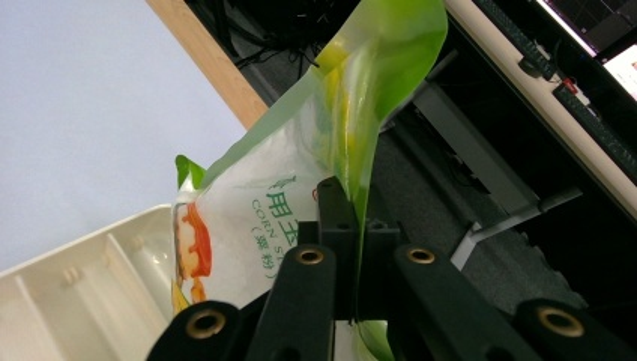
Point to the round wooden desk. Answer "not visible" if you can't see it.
not visible
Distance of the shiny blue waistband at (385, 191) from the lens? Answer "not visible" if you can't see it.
not visible
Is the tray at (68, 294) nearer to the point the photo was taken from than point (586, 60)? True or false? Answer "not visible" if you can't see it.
true
